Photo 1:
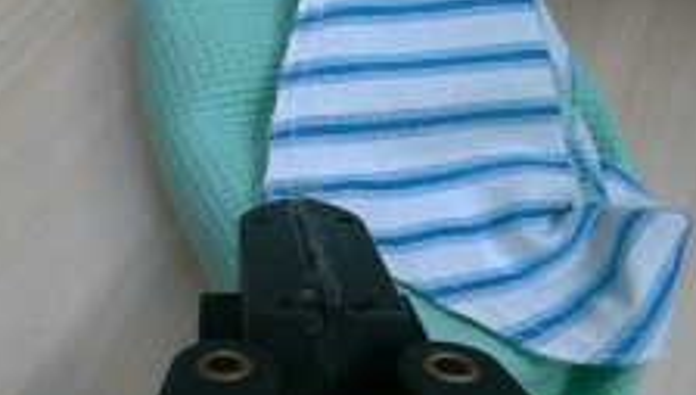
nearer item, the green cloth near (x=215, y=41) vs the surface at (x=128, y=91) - The green cloth near (x=215, y=41)
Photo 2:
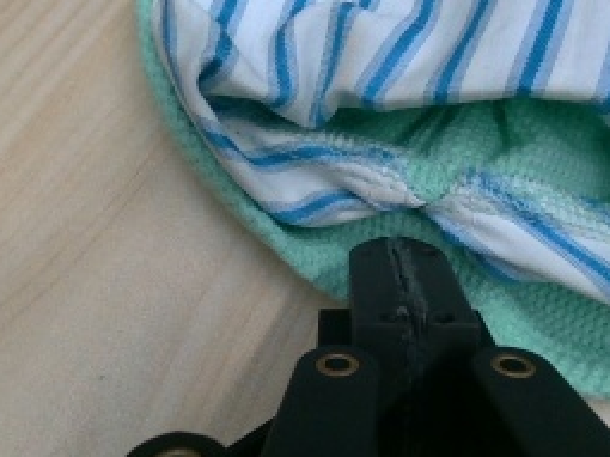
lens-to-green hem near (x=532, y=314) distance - 0.092 m
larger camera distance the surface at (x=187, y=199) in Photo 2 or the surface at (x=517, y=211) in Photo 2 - The surface at (x=187, y=199) in Photo 2
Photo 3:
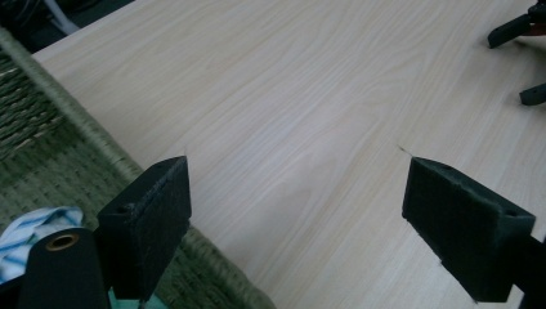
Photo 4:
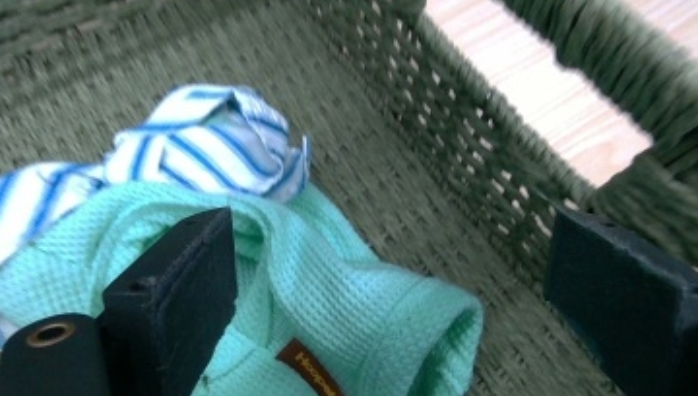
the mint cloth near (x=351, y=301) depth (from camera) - 0.130 m
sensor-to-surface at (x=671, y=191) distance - 0.092 m
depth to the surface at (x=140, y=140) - 0.164 m
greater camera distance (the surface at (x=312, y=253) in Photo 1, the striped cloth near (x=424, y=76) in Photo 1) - The striped cloth near (x=424, y=76) in Photo 1
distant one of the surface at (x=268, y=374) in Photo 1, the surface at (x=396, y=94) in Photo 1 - The surface at (x=396, y=94) in Photo 1
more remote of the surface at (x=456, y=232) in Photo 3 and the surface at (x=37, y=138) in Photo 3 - The surface at (x=37, y=138) in Photo 3
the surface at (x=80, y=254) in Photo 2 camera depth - 0.118 m
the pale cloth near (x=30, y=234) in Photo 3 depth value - 0.195 m
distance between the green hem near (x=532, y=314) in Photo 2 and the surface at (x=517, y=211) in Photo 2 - 0.020 m
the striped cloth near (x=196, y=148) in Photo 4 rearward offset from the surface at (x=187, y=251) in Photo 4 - 0.087 m
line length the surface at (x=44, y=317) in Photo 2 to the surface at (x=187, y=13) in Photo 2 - 0.069 m
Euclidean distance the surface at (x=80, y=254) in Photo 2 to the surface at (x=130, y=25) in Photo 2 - 0.064 m
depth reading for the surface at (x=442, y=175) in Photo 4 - 0.188 m
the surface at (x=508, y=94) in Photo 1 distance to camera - 0.176 m
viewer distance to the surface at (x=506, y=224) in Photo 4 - 0.164 m
